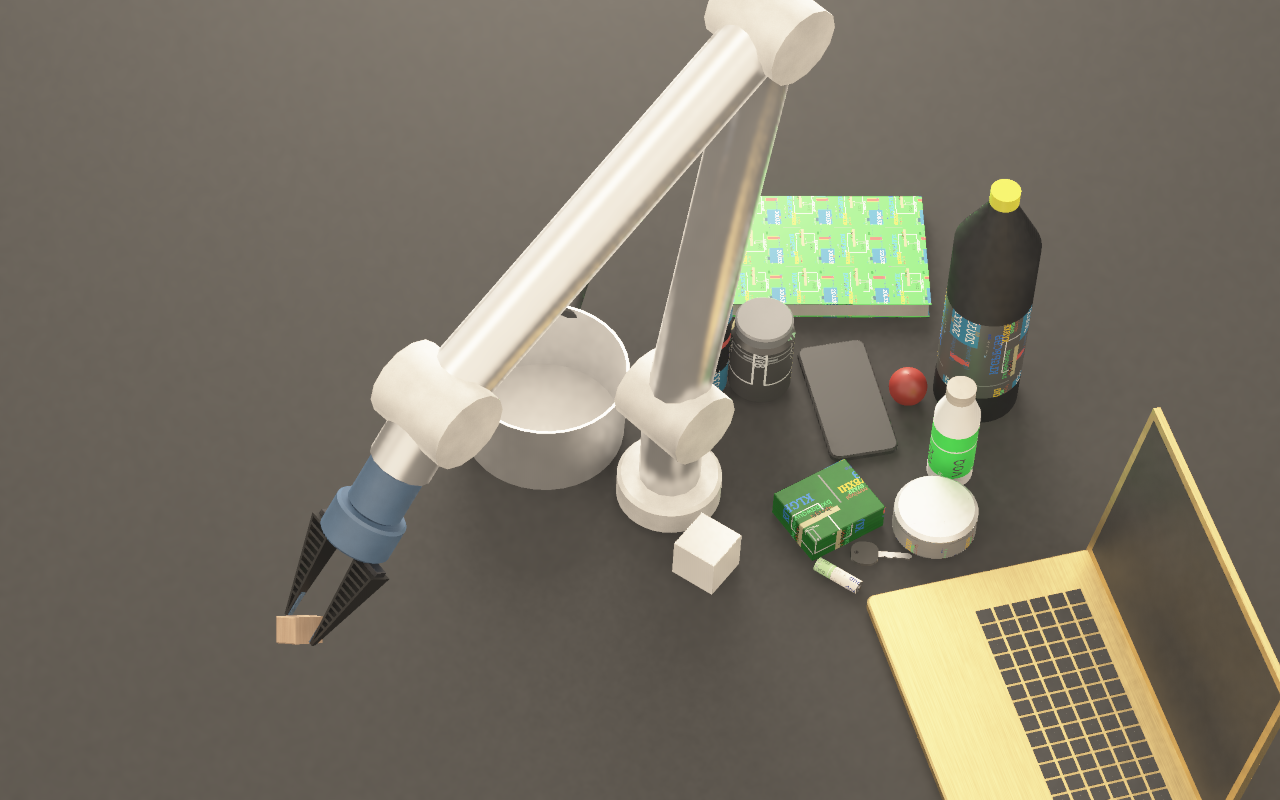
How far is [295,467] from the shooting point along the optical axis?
175.01 inches

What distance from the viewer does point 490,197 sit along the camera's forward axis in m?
4.684

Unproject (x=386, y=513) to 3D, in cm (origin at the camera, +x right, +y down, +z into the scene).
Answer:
(-23.0, 10.3, 397.1)

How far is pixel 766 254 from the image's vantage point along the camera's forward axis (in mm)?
4620

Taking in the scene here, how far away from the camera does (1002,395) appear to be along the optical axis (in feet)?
14.734

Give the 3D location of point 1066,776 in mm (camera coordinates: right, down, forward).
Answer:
(411, 363, 4228)

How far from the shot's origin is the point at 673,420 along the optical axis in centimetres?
428.6

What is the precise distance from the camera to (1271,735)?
4.078 meters

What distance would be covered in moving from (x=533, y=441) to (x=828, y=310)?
0.396 m

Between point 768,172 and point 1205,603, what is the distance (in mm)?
808

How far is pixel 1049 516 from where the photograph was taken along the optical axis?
174.91 inches

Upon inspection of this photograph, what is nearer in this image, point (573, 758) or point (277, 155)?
point (573, 758)

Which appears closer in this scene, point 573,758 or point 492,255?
point 573,758

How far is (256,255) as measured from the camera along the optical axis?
462.1 centimetres

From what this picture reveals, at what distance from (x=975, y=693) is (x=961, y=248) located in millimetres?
442

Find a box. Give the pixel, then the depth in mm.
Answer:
(828, 509), 4397 mm

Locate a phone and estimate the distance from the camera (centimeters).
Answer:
(847, 400), 451.7 centimeters

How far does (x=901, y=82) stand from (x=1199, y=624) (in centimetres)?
87.7
